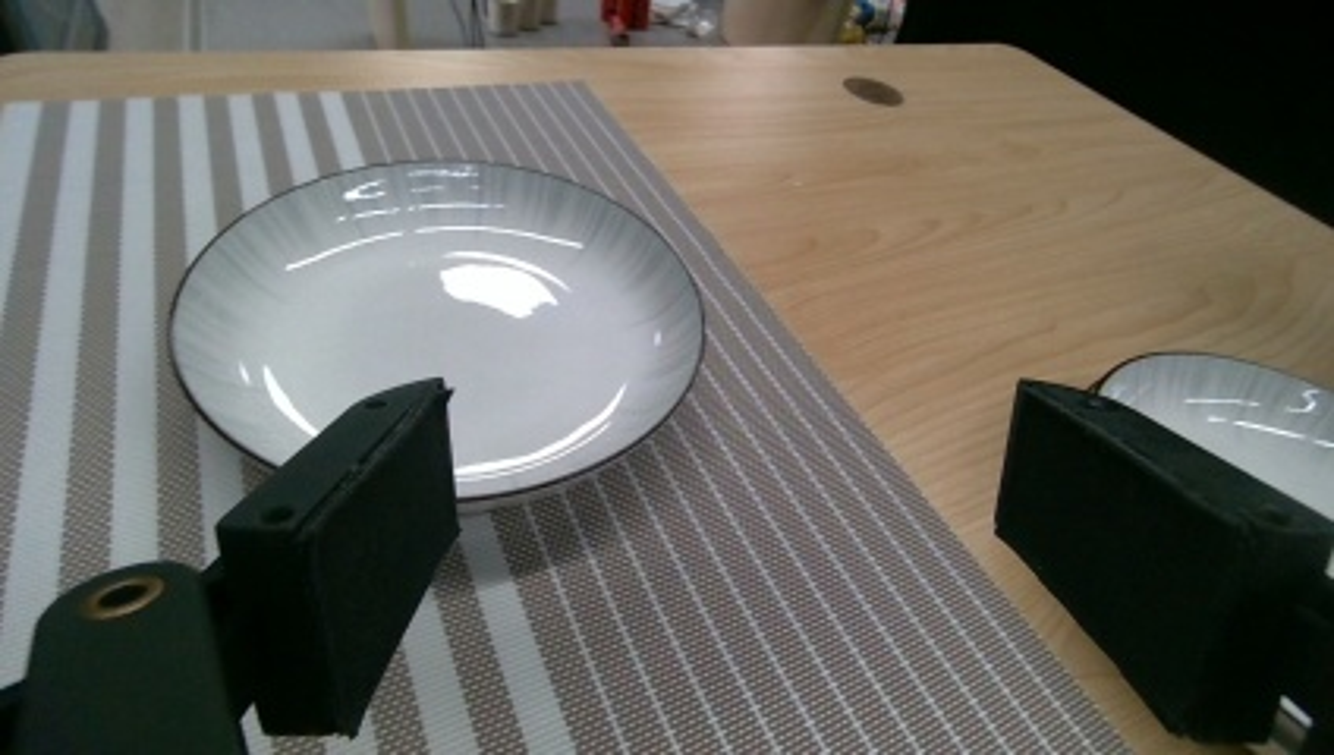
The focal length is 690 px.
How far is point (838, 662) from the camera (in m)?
0.207
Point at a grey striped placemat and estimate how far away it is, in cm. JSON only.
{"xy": [728, 602], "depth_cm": 21.5}
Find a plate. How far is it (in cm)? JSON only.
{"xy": [470, 275], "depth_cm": 29.4}
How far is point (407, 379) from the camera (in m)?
0.251
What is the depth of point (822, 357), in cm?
30.3
